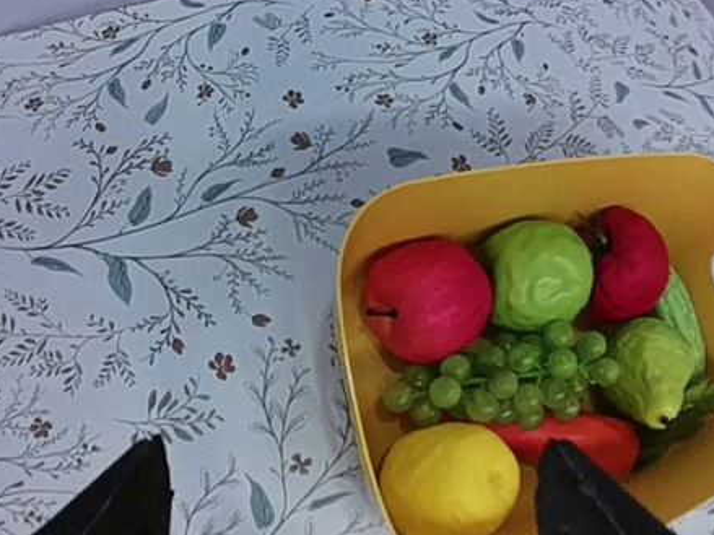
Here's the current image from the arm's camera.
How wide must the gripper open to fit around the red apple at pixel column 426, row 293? 3.0 inches
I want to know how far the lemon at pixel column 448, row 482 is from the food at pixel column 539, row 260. 5.5 inches
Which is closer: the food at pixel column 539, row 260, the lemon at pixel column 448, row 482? The lemon
